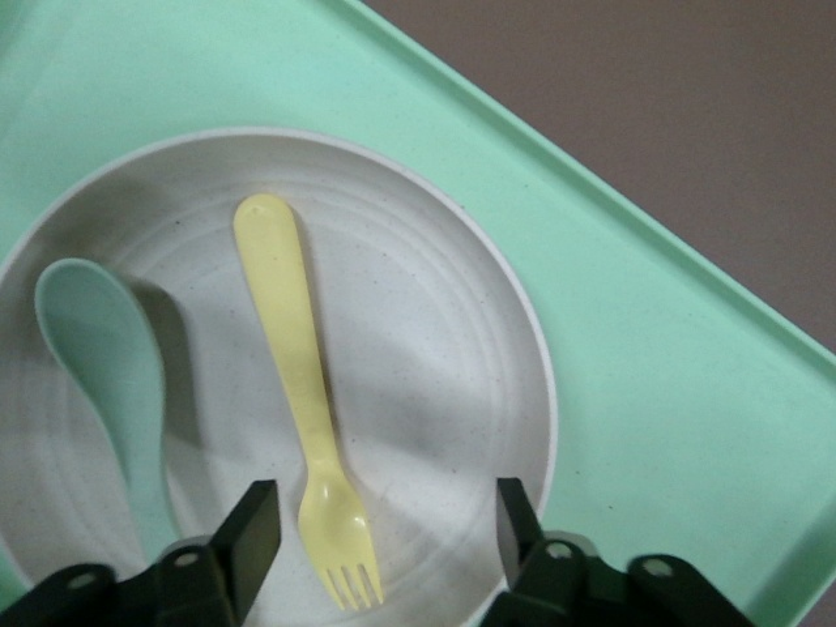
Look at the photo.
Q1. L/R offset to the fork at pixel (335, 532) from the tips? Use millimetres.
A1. Looks like 22 mm left.

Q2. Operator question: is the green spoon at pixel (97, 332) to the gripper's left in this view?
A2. Yes

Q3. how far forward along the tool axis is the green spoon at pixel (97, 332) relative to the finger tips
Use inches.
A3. The green spoon at pixel (97, 332) is 0.4 in ahead.

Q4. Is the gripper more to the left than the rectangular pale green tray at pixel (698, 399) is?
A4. Yes

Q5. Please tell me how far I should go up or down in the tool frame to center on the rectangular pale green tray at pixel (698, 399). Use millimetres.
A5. For the arm to point straight at the rectangular pale green tray at pixel (698, 399), its up/down shift in the gripper's own frame is 23 mm up.

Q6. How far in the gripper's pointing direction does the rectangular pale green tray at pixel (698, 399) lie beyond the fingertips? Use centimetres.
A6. About 3.4 cm, forward only.

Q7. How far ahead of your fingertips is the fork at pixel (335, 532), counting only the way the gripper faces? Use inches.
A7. Approximately 1.0 in.

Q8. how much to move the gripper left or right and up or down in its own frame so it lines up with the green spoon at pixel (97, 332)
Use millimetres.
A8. The sideways and vertical offset from the gripper's axis to the green spoon at pixel (97, 332) is 96 mm left and 54 mm up.

